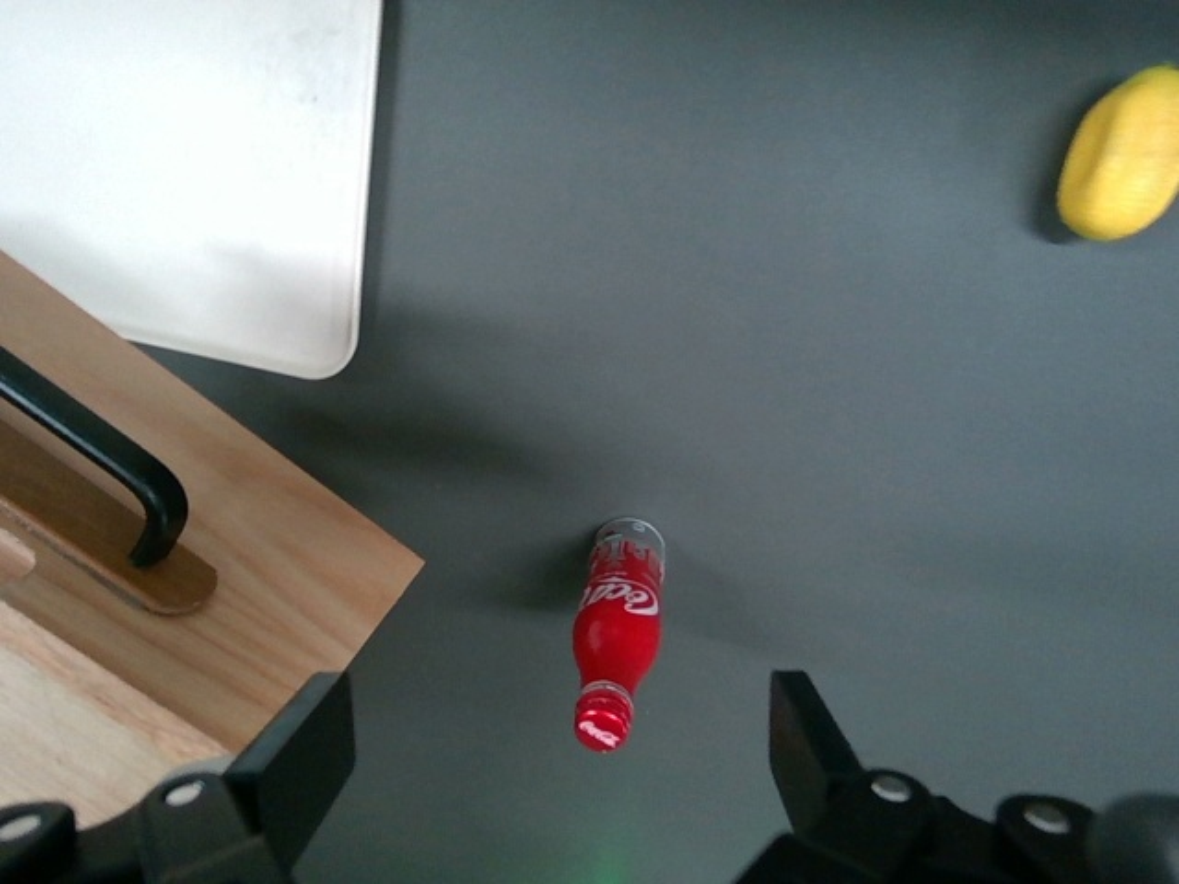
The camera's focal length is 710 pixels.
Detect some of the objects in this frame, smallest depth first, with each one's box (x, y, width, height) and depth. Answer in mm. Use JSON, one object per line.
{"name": "yellow mango", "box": [1057, 64, 122, 175], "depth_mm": 365}
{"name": "red coca-cola bottle", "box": [573, 518, 92, 233], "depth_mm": 398}
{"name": "white plastic tray", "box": [0, 0, 381, 378], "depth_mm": 458}

